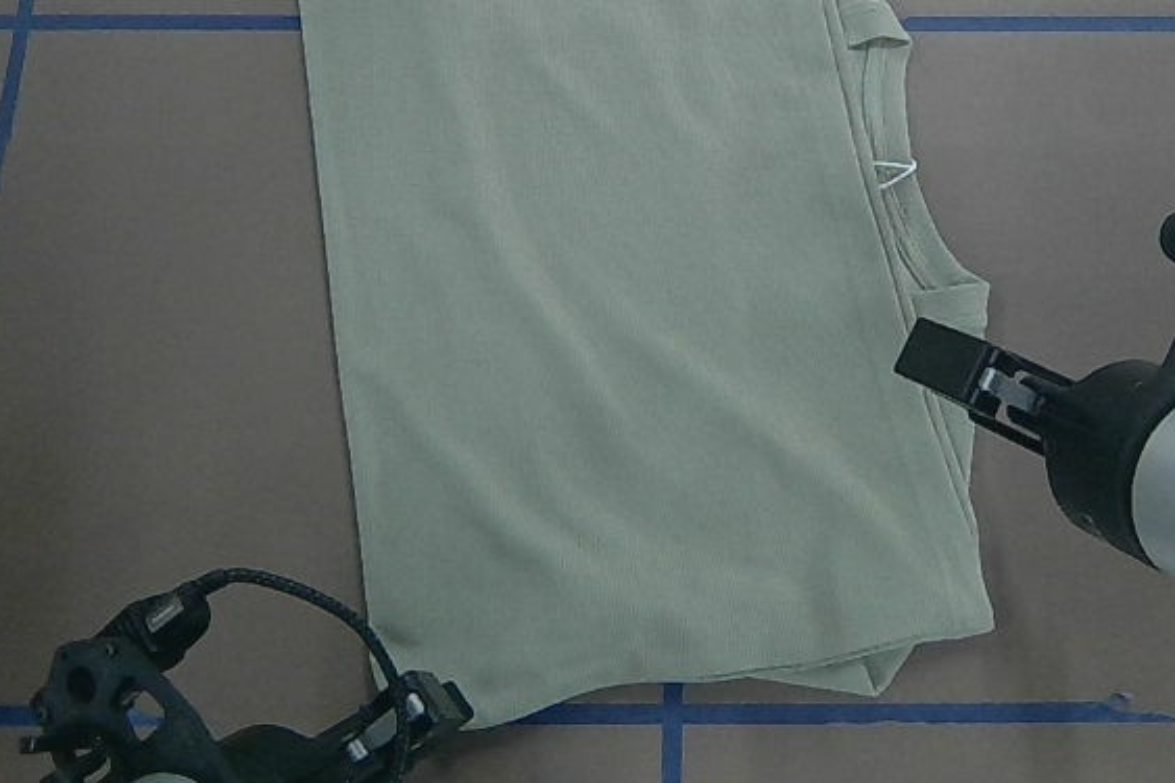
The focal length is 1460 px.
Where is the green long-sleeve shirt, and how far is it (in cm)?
(633, 264), 83.2 cm
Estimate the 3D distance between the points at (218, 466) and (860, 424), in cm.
35.4
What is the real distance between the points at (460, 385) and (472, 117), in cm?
15.9
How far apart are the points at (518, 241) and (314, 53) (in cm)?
17.9
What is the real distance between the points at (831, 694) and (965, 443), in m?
0.153
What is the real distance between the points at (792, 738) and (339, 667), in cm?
24.0
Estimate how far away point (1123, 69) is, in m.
0.893
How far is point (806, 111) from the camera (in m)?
0.869
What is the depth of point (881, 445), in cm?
80.6
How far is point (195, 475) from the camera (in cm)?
79.8
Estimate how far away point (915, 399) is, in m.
0.815
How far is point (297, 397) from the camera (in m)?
0.816
